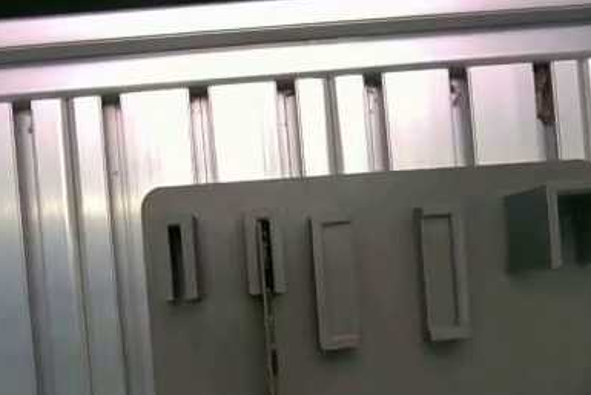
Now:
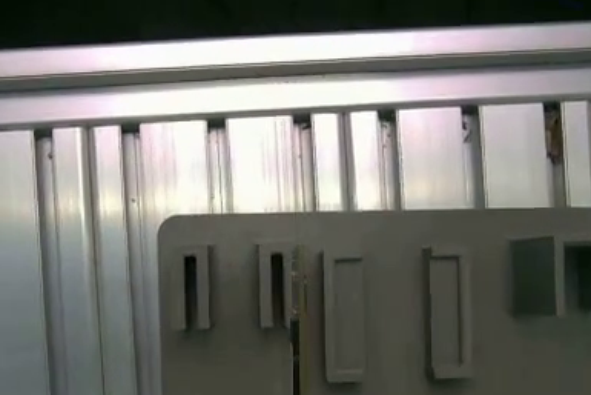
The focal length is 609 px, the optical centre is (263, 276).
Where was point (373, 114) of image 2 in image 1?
[359, 78]
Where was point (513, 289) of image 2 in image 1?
[507, 252]
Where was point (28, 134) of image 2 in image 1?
[6, 107]
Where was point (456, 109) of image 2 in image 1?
[443, 72]
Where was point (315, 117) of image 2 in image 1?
[299, 83]
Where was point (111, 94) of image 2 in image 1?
[90, 64]
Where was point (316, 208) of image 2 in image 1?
[303, 174]
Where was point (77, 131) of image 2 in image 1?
[56, 103]
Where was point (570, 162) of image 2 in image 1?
[561, 122]
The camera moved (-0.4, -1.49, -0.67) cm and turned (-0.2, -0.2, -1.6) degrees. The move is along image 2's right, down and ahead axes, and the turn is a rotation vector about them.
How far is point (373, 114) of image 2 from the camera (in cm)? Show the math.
Same point in image 1: (359, 78)
Lens distortion: small
With the camera's turn undone = (359, 78) rotated by (0.2, 0.2, 1.6) degrees = (367, 78)
Shift in y = 78 - 114 = -36 px
Pixels from centre = 78 - 276 = -198 px
Depth = (focal length * move down - pixels from centre * move ahead) / shift = (609 * (-1.49) - (-198) * (-0.67)) / (-36) = (-907.41 - 132.66) / (-36) = -1040.07 / (-36) = 28.9 cm
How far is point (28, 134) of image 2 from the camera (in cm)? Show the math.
Same point in image 1: (6, 107)
Lens distortion: small
With the camera's turn undone = (6, 107) rotated by (0.2, 0.2, 1.6) degrees = (13, 98)
Shift in y = 98 - 134 = -36 px
Pixels from centre = 98 - 276 = -178 px
Depth = (focal length * move down - pixels from centre * move ahead) / shift = (609 * (-1.49) - (-178) * (-0.67)) / (-36) = (-907.41 - 119.26) / (-36) = -1026.67 / (-36) = 28.5 cm
